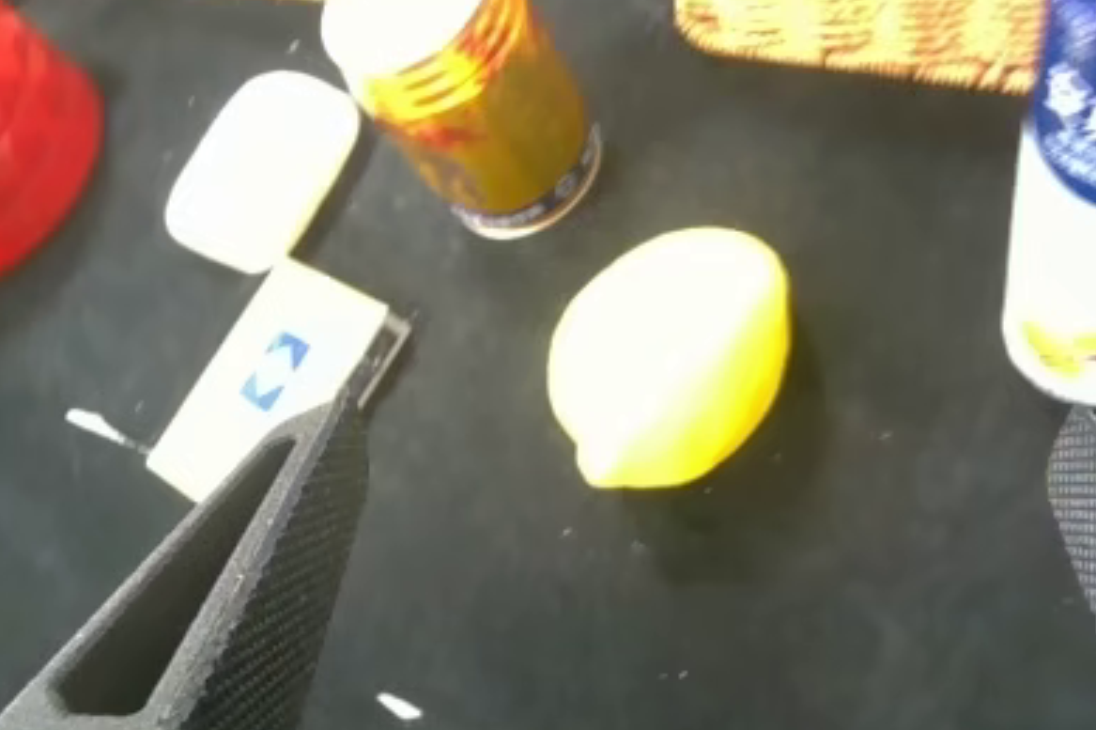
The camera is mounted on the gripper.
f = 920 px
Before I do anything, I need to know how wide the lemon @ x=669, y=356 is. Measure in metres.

0.073 metres or so.

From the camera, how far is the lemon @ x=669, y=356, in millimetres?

Looks like 263 millimetres.

